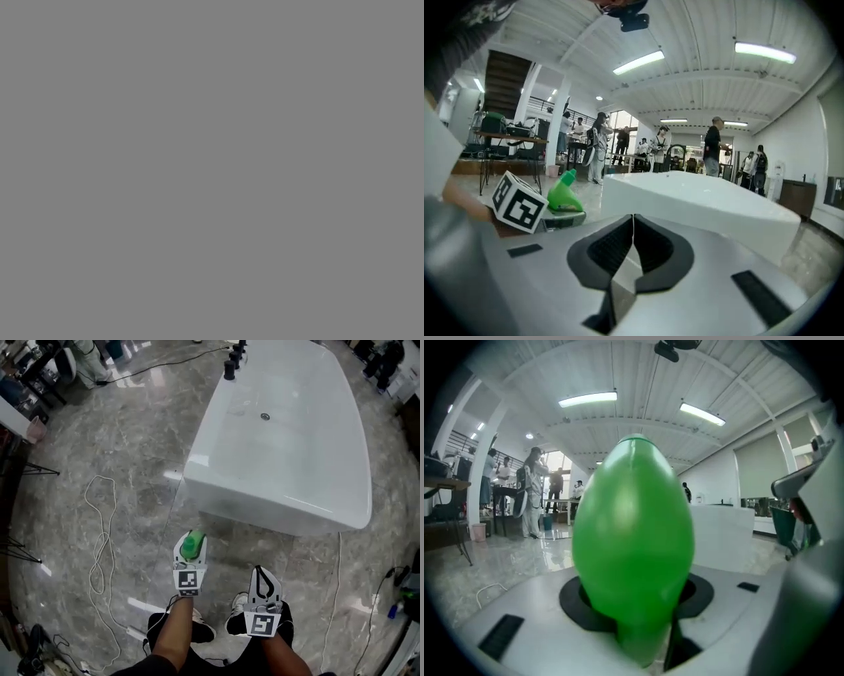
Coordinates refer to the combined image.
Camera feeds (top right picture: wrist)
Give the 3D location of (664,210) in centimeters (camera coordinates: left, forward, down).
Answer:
(-9.4, 31.0, 13.5)

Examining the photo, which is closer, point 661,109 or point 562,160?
point 562,160

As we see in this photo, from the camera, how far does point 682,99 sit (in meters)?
3.114

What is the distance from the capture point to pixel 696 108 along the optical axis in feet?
11.221

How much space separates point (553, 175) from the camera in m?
2.097

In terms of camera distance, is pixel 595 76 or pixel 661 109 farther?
pixel 661 109

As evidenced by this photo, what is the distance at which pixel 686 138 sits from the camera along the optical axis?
5.286 m

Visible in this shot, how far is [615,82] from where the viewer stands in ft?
9.029

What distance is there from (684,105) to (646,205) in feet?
14.742

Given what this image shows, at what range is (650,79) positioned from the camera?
241.4 cm

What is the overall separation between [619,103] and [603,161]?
9.218 ft

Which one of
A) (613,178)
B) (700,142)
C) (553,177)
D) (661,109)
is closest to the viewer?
(613,178)

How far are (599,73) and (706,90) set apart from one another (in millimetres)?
3258

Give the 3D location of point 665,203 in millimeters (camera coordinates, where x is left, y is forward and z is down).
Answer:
(-99, 307, 111)

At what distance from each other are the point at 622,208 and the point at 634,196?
0.271 feet

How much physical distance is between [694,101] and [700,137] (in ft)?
8.030

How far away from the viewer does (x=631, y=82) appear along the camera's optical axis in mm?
2704

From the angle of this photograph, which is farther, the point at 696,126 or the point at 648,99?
the point at 696,126

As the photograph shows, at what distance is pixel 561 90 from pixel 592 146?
1828 mm

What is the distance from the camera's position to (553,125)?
2.038 metres

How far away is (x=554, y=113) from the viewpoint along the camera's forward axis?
2.003m

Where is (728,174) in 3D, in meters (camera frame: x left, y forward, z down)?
(-4.750, 4.153, 0.339)

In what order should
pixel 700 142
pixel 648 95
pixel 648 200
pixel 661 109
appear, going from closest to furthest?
pixel 648 200 < pixel 648 95 < pixel 661 109 < pixel 700 142
